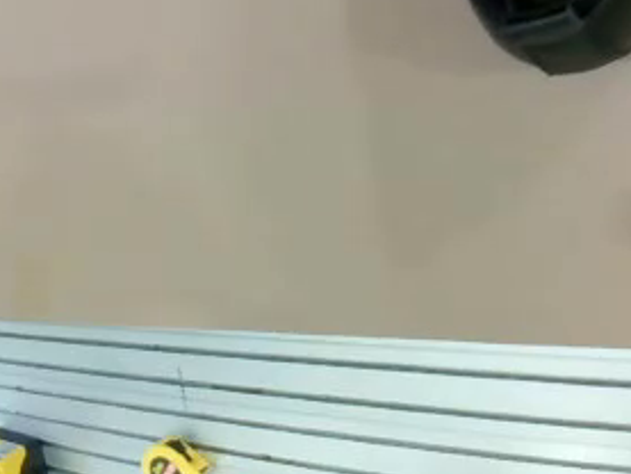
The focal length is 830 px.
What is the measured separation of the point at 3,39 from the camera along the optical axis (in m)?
0.498

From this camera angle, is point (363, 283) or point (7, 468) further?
point (7, 468)

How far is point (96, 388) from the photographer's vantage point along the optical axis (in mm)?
750

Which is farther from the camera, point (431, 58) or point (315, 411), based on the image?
point (315, 411)

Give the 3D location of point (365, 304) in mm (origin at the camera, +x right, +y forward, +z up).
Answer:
(26, 420, -34)

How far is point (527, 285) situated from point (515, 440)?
0.213 metres

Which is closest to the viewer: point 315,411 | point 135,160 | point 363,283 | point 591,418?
point 363,283

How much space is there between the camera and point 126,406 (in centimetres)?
73.7

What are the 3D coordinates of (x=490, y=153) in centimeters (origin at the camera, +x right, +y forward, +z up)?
(7.9, 36.7, 3.8)

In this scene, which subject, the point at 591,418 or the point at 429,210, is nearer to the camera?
the point at 429,210

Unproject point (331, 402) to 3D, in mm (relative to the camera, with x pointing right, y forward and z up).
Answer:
(13, 619, -124)

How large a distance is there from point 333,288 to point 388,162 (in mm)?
74

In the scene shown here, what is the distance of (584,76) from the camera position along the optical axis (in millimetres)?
336

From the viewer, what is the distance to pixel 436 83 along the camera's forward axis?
370mm

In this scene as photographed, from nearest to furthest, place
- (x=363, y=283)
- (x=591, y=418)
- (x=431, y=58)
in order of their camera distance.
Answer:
(x=431, y=58), (x=363, y=283), (x=591, y=418)

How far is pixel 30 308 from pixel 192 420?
0.672ft

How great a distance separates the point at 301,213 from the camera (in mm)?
425

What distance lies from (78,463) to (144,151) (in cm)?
45.8

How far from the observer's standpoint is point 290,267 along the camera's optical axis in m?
0.437

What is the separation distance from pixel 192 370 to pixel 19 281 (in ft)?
0.611

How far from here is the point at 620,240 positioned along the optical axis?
0.347m

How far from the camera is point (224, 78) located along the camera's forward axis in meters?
0.425

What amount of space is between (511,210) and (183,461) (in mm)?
428
